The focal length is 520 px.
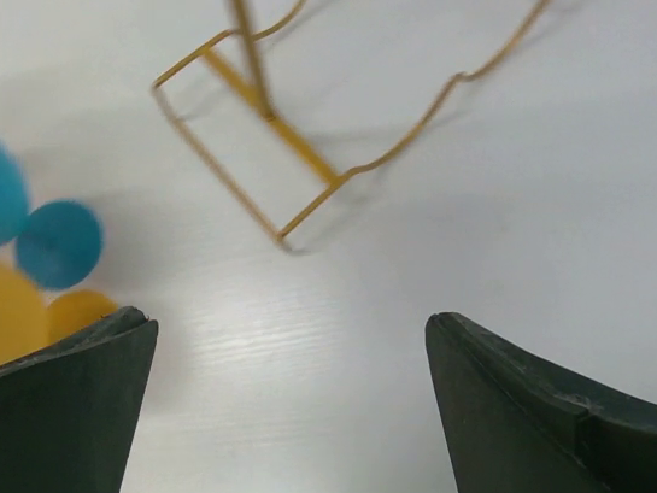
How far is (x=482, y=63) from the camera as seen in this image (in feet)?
1.405

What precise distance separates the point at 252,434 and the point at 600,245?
0.287 meters

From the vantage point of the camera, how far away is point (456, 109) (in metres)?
0.420

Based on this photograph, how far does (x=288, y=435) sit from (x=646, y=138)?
1.141 ft

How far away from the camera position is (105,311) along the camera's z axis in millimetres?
389

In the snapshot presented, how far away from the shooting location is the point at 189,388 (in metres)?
0.373

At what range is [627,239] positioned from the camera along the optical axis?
15.34 inches

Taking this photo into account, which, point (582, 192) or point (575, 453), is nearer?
point (575, 453)

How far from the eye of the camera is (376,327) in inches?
14.97

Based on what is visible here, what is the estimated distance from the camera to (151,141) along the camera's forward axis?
0.424 metres

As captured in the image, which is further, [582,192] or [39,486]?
[582,192]

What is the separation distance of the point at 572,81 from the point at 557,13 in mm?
62

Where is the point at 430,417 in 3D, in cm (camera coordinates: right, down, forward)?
(7.1, 11.9, 36.3)

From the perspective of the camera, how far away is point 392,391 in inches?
14.52

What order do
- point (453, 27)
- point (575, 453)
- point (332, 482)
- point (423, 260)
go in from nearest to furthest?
point (575, 453)
point (332, 482)
point (423, 260)
point (453, 27)

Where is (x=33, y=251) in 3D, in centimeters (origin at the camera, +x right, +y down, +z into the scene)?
(-23.7, 0.4, 40.2)

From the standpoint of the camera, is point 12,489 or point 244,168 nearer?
point 12,489

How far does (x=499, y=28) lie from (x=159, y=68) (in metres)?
0.286

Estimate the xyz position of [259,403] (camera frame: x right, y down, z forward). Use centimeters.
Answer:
(-5.0, 11.3, 36.9)

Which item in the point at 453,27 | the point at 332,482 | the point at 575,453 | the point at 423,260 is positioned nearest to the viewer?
the point at 575,453

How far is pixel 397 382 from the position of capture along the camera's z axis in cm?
37.0

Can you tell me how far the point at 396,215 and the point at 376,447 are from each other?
0.169 m

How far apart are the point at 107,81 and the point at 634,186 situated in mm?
431
